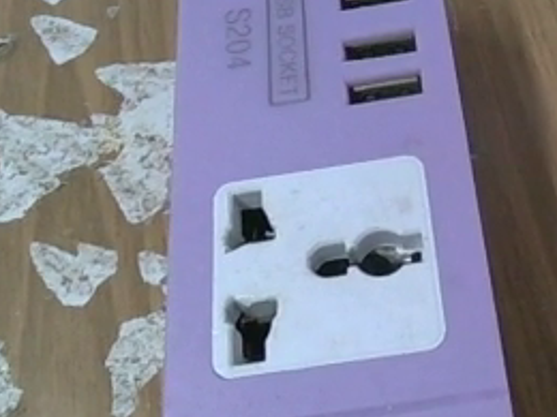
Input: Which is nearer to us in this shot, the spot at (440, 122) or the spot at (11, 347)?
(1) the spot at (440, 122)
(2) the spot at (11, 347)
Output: 1
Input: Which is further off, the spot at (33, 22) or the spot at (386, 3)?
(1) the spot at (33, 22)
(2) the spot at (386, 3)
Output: 1
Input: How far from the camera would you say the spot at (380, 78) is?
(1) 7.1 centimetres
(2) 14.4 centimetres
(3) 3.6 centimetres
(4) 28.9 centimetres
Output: 2
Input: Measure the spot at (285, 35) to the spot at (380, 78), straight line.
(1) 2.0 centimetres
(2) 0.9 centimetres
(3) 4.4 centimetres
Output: 1
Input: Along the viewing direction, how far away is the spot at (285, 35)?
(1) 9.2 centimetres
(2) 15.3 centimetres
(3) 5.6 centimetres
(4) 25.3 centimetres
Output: 2
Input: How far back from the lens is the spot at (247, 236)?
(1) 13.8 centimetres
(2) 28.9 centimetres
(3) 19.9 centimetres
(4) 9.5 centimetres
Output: 1
